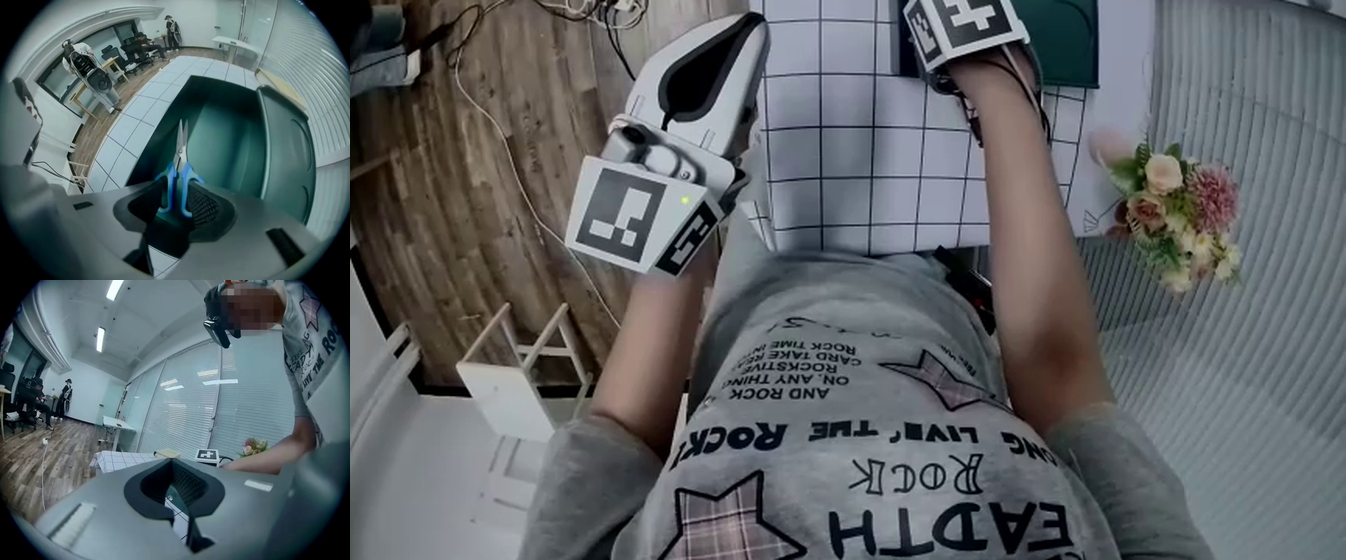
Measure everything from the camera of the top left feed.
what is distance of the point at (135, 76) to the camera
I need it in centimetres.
187.0
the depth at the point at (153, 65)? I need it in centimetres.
202.1
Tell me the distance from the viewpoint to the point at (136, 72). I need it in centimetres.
198.3
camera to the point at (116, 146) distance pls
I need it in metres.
0.165
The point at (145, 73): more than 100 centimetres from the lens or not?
yes
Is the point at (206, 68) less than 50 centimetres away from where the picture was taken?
yes
